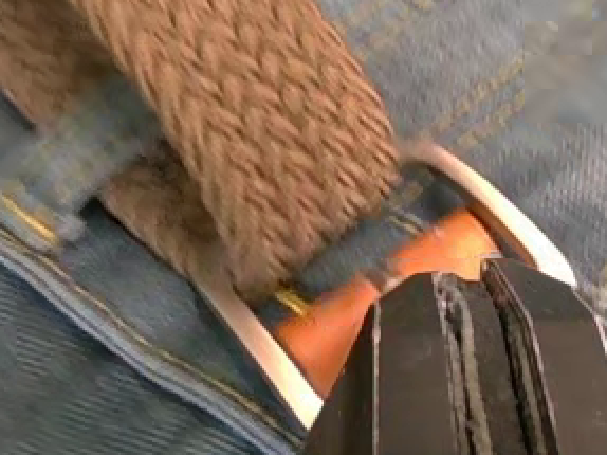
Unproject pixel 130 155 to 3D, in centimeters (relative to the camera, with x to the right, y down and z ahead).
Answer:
(-2.4, -1.1, 12.3)

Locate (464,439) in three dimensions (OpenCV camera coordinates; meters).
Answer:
(0.012, 0.016, 0.064)

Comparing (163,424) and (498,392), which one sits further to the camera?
(163,424)

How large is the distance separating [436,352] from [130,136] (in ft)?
0.225

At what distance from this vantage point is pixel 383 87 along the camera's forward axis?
0.478 ft

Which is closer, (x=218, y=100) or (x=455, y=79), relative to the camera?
(x=218, y=100)

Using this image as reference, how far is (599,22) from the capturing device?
14.5 centimetres

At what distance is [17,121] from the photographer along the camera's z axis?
0.451ft

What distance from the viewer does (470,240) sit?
11.1 cm

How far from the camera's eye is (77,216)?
127mm

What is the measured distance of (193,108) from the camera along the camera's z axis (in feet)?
0.353

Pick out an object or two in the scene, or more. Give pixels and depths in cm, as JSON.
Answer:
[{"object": "braid", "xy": [170, 32], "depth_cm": 10.9}]

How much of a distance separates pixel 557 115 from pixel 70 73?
0.077 metres

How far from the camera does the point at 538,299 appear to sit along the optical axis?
75mm

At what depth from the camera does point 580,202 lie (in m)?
0.126

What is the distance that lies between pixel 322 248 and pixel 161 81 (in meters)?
0.031

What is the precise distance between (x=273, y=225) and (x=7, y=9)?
0.050 meters
